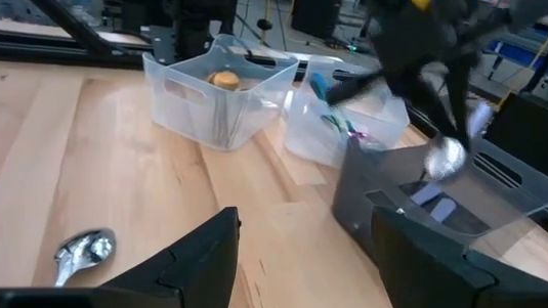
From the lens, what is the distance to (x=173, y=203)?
31.0cm

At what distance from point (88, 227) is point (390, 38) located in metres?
0.27

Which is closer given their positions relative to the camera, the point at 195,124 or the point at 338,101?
the point at 338,101

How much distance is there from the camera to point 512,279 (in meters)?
0.06

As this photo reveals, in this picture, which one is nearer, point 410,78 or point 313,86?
point 410,78

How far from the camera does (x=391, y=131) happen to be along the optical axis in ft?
1.23

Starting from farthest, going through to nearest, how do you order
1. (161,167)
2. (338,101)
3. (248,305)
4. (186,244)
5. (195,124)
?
1. (195,124)
2. (161,167)
3. (338,101)
4. (248,305)
5. (186,244)

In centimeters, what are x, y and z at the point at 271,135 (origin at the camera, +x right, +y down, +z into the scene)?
(-0.3, -2.5, 45.3)

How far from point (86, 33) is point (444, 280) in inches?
22.26

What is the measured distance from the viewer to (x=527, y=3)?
0.22m

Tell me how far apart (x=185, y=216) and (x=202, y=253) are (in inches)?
9.45

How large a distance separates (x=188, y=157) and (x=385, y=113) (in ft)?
0.85

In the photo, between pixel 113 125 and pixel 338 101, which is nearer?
pixel 338 101

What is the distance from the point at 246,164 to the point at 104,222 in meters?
0.16

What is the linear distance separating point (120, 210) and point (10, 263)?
0.269ft

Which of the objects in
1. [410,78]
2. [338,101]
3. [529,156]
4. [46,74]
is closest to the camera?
[410,78]

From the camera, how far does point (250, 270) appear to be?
0.868ft

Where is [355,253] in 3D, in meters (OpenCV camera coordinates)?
(0.076, 0.092, 0.304)

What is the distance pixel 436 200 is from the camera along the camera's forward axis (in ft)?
1.29

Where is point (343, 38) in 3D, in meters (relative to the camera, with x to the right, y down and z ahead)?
(0.919, -1.524, 4.388)

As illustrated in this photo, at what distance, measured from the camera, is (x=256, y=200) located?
338 mm

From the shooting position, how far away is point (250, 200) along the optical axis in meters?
0.34

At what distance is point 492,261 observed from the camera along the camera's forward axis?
0.07 metres
